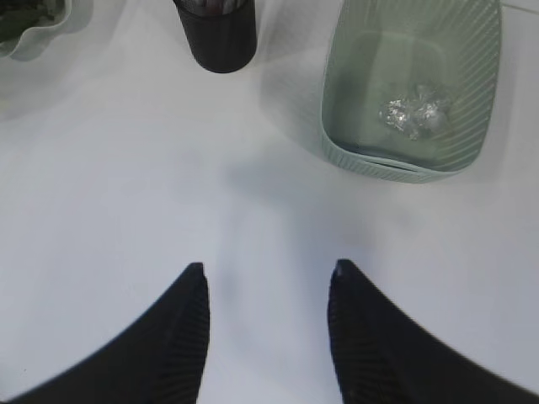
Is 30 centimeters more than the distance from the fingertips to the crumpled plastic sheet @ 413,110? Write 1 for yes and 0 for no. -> 0
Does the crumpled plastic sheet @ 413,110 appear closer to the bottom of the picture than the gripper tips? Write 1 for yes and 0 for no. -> 0
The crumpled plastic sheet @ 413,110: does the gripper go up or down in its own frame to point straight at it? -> down
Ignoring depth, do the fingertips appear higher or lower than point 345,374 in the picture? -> higher
